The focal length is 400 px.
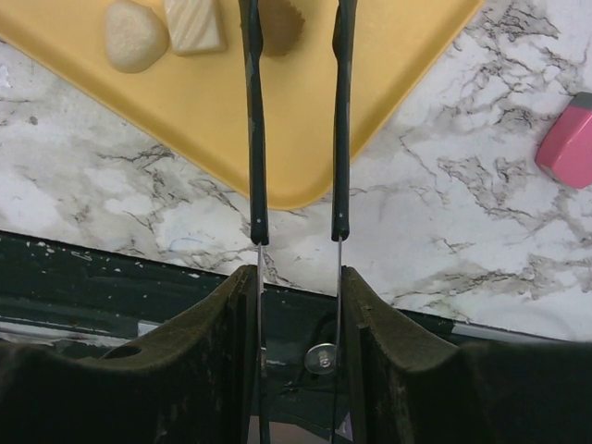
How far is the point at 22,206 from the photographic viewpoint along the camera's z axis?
23.8 centimetres

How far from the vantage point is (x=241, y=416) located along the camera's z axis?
0.357 ft

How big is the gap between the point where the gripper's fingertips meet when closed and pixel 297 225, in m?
0.12

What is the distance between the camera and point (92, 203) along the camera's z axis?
0.24 meters

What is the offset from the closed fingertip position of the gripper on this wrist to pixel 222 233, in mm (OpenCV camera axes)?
(-49, -12, 111)

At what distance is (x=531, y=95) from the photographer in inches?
9.69

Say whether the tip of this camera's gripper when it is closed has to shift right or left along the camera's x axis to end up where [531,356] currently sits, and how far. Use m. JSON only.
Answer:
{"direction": "right", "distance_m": 0.018}

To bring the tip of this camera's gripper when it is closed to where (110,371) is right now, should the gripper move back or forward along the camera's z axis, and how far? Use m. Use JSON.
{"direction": "back", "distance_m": 0.106}

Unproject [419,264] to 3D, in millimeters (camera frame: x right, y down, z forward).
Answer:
(90, 31, 289)

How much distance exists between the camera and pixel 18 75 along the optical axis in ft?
0.69

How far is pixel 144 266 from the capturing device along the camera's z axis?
0.863 feet

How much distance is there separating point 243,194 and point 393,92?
105mm

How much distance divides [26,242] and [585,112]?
349 mm

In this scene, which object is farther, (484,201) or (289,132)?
(484,201)

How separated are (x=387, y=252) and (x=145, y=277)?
0.16 meters

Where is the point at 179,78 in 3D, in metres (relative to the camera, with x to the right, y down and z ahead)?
(-0.062, -0.077, 0.217)

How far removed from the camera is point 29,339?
0.27 metres

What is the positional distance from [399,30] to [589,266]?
0.25 m

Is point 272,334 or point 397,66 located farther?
point 272,334

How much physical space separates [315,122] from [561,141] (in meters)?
0.16

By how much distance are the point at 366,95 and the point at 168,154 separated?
0.391ft

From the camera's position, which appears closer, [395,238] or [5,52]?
[5,52]

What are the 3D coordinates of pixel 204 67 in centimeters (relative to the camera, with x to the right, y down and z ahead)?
(-4.9, -8.3, 21.7)

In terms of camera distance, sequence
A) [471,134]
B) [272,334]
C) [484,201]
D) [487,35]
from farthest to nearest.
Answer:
[272,334], [484,201], [471,134], [487,35]

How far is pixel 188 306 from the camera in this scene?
279 mm

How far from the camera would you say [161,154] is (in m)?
0.23

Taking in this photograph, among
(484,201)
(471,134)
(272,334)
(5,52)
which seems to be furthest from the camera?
(272,334)
